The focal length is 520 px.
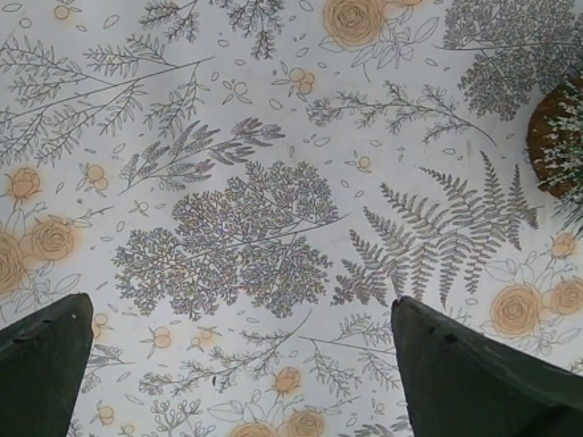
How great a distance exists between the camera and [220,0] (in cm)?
31.8

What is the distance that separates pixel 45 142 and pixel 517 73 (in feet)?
1.02

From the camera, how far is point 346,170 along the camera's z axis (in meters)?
0.35

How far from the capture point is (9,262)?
1.045 ft

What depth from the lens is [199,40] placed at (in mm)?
320

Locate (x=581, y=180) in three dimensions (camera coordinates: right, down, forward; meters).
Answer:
(0.168, -0.022, 0.316)

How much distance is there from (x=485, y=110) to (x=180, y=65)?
203mm

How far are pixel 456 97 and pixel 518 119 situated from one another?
0.05 meters

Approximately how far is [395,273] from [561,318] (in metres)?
0.14

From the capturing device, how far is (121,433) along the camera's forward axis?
34.9 centimetres

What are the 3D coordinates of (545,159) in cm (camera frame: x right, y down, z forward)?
(15.3, -3.5, 32.8)

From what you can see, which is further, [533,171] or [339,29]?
[533,171]

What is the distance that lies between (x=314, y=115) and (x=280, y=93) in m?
0.03

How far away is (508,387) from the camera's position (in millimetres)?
84

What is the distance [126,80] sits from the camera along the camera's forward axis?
12.41 inches

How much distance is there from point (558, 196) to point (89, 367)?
0.34 m

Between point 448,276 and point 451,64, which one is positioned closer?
point 451,64

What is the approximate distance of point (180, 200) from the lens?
332 millimetres

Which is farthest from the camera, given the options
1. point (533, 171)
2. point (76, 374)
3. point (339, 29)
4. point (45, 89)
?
point (533, 171)

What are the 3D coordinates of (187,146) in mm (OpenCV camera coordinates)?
(-67, -46, 328)

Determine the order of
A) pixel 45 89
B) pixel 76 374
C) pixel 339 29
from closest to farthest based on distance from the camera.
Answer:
pixel 76 374 < pixel 45 89 < pixel 339 29

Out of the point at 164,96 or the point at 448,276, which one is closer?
the point at 164,96

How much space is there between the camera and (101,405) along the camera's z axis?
13.52 inches
